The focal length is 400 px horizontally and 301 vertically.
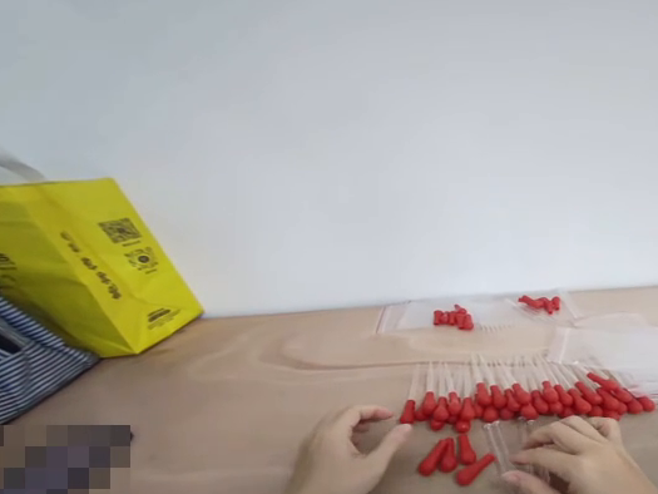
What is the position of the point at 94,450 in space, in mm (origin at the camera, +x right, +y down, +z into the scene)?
(-209, 259, 461)

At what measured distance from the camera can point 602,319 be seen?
0.454 meters

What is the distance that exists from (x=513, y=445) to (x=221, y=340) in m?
0.486

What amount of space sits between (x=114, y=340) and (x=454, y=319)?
0.447 meters

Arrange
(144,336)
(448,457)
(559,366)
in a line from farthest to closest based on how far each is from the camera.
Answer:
(144,336), (559,366), (448,457)

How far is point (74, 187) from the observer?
704 millimetres

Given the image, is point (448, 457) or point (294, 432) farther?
point (294, 432)

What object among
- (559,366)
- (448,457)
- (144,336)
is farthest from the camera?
(144,336)

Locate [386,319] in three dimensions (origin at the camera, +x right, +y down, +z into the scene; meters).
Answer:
(0.077, 0.145, 0.621)

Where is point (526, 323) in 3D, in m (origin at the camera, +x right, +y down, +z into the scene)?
(0.258, 0.136, 0.497)

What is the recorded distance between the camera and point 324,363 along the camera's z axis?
538 mm

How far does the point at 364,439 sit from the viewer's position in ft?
1.225

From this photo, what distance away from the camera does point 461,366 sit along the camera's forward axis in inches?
17.12

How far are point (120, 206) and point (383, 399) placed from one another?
0.515 metres

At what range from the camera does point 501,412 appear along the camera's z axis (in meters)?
0.332

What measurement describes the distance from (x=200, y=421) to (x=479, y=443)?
30.1 cm

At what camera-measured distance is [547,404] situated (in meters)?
0.312

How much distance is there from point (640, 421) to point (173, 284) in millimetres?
706

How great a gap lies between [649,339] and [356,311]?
45.1 centimetres

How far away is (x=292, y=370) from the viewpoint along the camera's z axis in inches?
21.31

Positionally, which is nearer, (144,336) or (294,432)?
(294,432)

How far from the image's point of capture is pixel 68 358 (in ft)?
2.166

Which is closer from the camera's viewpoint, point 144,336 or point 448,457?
point 448,457
